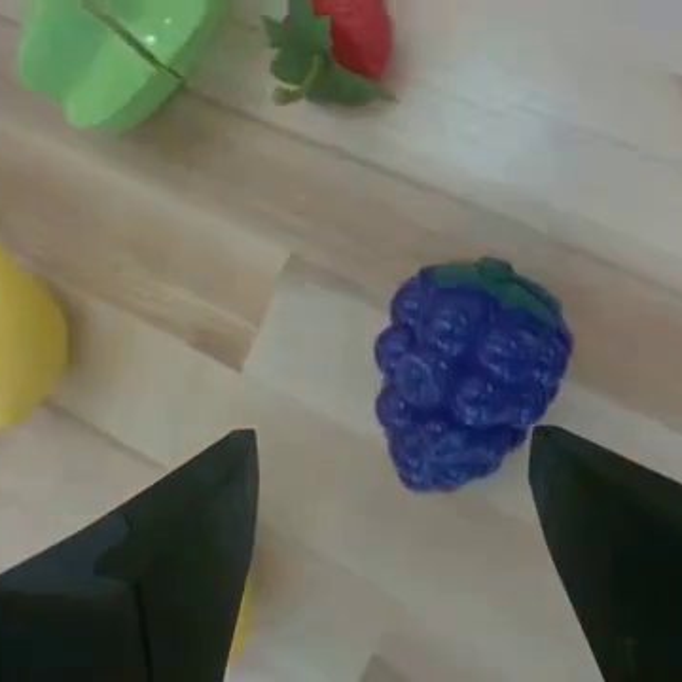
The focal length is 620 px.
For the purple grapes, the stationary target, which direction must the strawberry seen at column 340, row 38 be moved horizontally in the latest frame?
right

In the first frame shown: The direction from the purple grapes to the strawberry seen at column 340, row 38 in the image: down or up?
up

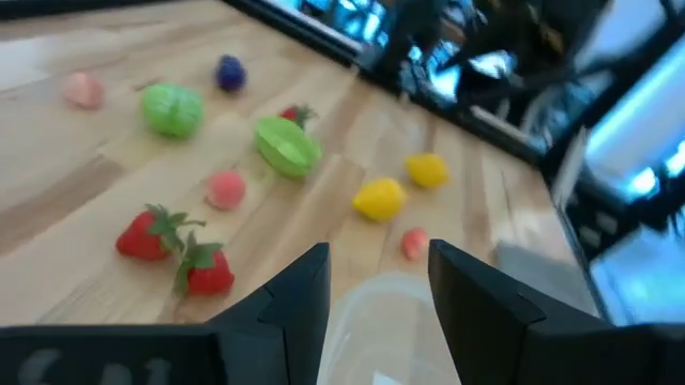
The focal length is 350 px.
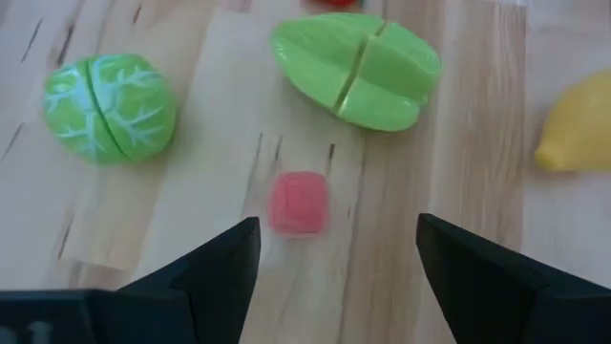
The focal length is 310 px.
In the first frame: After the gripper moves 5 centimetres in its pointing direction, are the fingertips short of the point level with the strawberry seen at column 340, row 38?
yes

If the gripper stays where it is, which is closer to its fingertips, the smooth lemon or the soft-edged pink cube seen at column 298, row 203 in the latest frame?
the soft-edged pink cube

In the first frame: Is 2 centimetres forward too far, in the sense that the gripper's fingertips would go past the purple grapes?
no

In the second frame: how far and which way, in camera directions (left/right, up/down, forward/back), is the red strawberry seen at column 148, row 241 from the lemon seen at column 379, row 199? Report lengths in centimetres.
left by 15.7 centimetres, down by 2.5 centimetres, back by 12.1 centimetres

